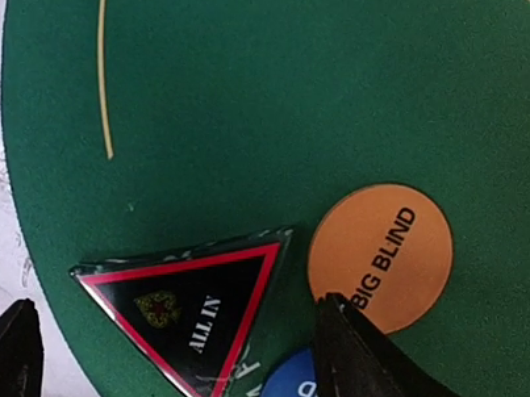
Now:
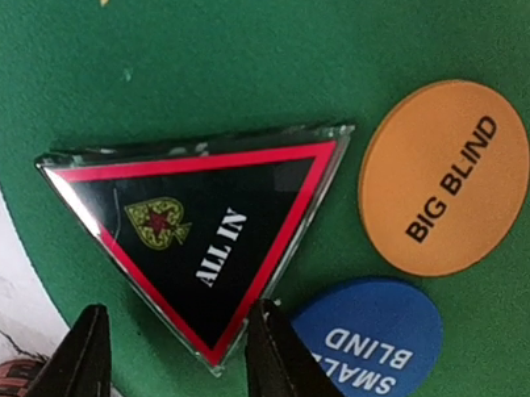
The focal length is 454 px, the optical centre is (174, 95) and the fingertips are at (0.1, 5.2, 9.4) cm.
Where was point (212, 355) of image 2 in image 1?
out of view
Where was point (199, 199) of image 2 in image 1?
[186, 290]
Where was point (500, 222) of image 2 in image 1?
[430, 289]
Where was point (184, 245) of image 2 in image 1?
[178, 323]
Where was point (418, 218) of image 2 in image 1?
[357, 291]
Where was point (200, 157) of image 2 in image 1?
[185, 261]
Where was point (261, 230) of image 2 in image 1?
[232, 309]
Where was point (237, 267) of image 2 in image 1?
[218, 337]
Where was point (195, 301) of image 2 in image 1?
[190, 365]
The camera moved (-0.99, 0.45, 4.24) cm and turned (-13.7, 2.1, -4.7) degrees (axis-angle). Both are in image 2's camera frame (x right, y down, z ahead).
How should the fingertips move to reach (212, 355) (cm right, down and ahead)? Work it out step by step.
Match in image 1: out of view, so can't triangulate
Depth ~ 9.7 cm
Right of the camera ~ 0.9 cm
Down from the camera ~ 6.3 cm
From the fingertips = (right, down, depth) - fingertips = (0.9, 6.3, 9.7) - (0.1, 5.2, 9.4) = (0.8, 1.1, 0.3) cm
Between the fingers? maybe
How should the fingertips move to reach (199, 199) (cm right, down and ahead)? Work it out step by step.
Match in image 1: (186, 290)
Lens distortion: noticeable, but triangulation still works here
With the camera's turn undone = (186, 290) rotated by (13.7, -2.1, 4.7) degrees = (158, 171)
Parallax in x = 158 - 199 = -41 px
Pixels from centre = 158 - 174 = -16 px
Depth = (focal length * move right - pixels from centre * move ahead) / parallax = (454 * (-0.99) - (-16) * 4.24) / (-41) = (-449.46 - (-67.84)) / (-41) = -381.62 / (-41) = 9.3 cm
Right of the camera = (x - centre x) * depth / focal length = (199 - 174) * 9.3 / 454 = 0.5 cm
Down from the camera = (y - centre y) * depth / focal length = (199 - 95) * 9.3 / 454 = 2.1 cm
From the fingertips = (right, down, depth) - fingertips = (0.5, 2.1, 9.3) - (0.1, 5.2, 9.4) = (0.4, -3.1, -0.1) cm
Between the fingers? no
